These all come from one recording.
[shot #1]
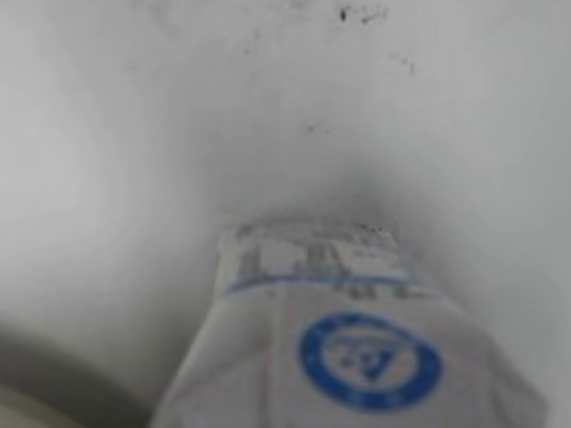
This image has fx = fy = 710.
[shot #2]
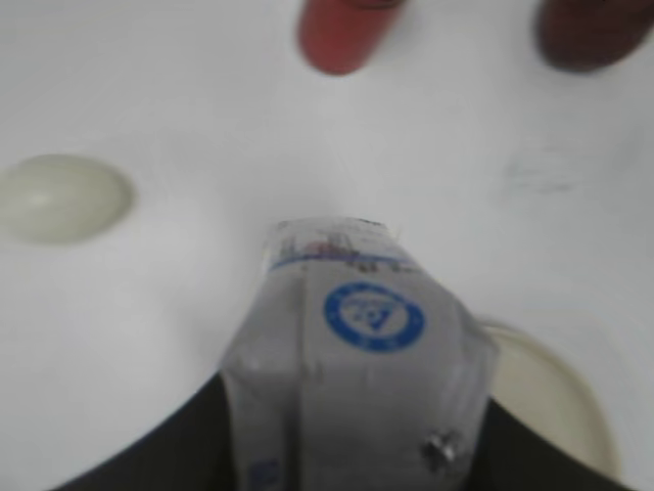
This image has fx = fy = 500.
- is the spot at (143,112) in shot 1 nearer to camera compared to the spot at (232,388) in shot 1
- No
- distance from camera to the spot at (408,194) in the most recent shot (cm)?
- Approx. 34.7 centimetres
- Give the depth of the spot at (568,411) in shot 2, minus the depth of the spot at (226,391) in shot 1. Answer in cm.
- 27.4 centimetres
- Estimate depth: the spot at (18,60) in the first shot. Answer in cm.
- Approx. 15.9 centimetres
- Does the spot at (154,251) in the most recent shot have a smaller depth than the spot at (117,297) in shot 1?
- No
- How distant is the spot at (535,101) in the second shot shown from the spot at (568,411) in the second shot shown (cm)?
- Approx. 22.2 centimetres
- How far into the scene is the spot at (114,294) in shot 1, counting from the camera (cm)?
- Approx. 17.2 centimetres
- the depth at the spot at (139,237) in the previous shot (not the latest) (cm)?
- Approx. 17.1 centimetres
